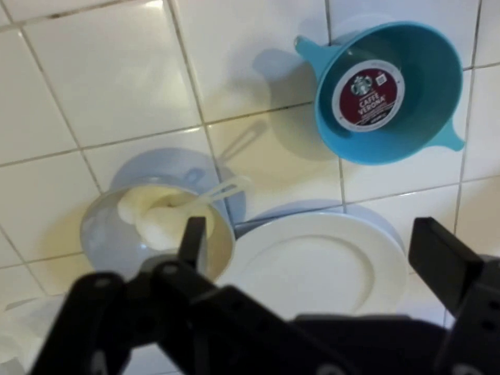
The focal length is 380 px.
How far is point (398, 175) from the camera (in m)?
0.359
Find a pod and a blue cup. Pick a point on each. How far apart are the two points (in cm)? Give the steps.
Pod: pixel (368, 96), depth: about 26.8 cm
Blue cup: pixel (441, 78), depth: about 26.0 cm
Offset across the image: about 4.8 cm
Depth offset = 26.8 - 26.0 = 0.8 cm
Straight-line distance = sqrt(offset across the image^2 + depth offset^2) = sqrt(4.8^2 + 0.8^2) = 4.9 cm
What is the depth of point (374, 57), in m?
0.290
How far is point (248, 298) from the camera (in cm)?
9.4
